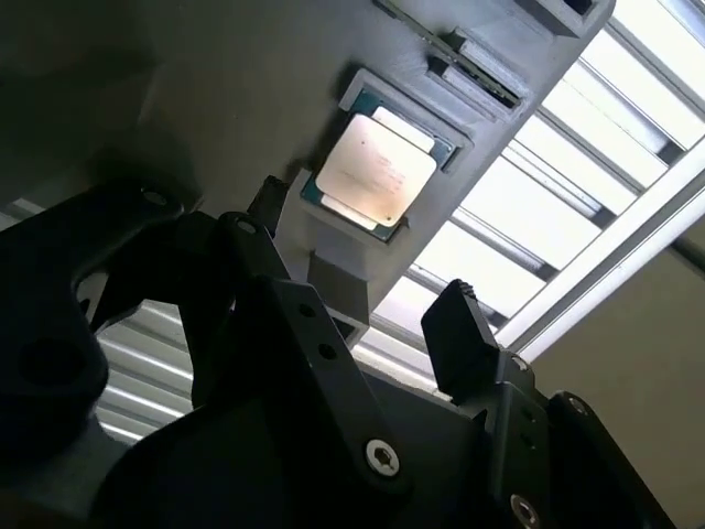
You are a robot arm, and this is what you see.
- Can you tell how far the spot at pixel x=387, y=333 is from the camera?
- 10.3 in, roughly.
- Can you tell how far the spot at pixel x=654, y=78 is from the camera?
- 7.4 in, roughly.
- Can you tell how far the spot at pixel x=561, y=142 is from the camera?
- 8.0 in, roughly.
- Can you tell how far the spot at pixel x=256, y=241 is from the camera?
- 4.1 in, roughly.
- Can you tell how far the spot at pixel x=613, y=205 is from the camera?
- 8.6 in, roughly.
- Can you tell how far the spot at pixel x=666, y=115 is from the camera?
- 7.7 in, roughly.
